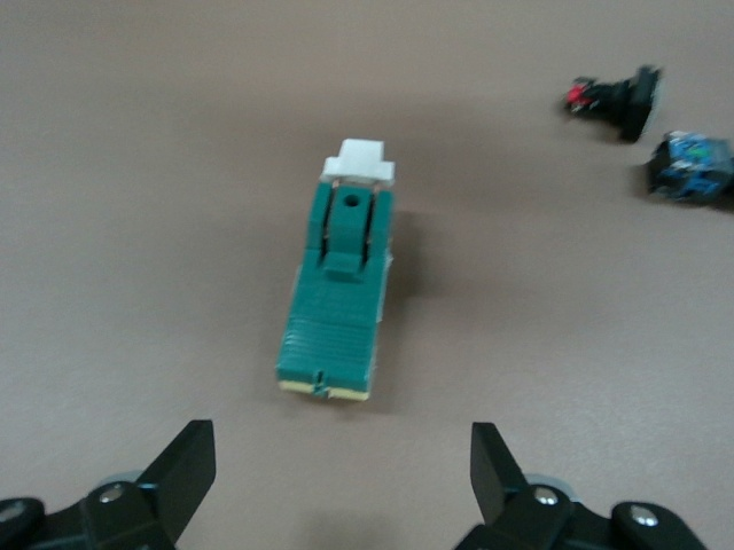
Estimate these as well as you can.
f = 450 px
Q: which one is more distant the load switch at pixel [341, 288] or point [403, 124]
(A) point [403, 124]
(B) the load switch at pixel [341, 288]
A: A
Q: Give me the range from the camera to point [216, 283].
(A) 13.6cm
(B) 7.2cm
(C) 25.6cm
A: C
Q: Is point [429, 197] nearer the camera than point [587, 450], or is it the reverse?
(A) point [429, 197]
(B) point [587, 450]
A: B
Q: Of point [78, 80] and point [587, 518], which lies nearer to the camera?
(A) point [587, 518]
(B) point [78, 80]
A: A
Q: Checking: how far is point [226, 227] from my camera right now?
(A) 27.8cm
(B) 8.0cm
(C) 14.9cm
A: A
